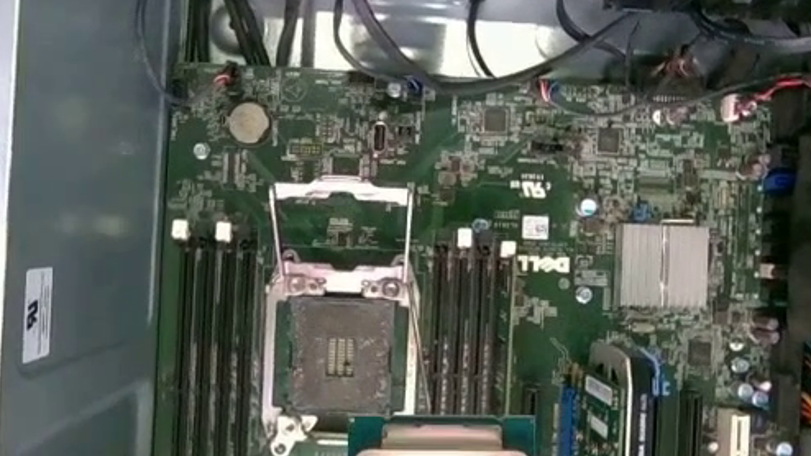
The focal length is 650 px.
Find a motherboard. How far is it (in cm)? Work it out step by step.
Position in the image: (383, 250)
Edges: (161, 307), (778, 333)
Apparent size = sqrt((778 - 161)^2 + (333 - 307)^2) = 618 px
True size: about 30.6 cm
Distance = focal length * true size / apparent size = 650 * 30.6 / 618 = 32.2 cm
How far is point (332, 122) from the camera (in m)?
0.33
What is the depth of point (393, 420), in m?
0.16
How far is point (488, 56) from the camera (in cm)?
34.2
